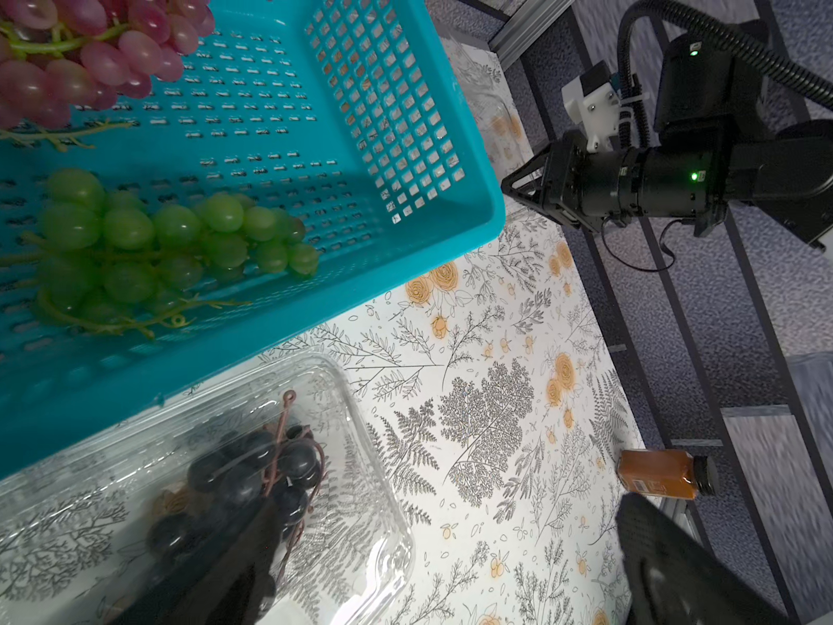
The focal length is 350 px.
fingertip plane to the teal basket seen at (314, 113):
26.7 cm
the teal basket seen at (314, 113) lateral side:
left
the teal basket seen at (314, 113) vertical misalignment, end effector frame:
up by 9.3 cm
